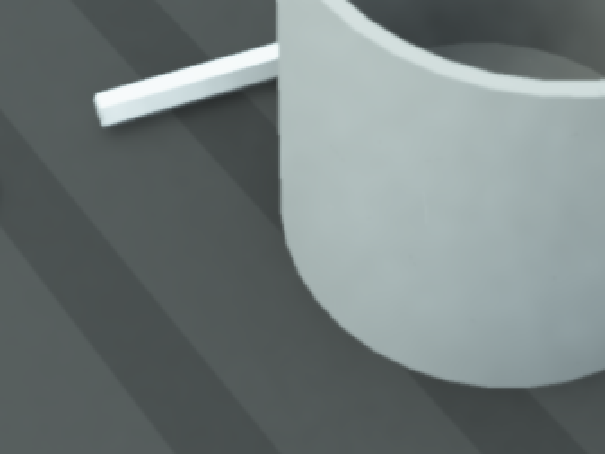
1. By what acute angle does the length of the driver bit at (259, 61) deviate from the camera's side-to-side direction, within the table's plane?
21°
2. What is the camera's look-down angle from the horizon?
55°
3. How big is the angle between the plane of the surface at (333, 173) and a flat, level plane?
90°
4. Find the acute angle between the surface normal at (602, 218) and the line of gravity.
90°
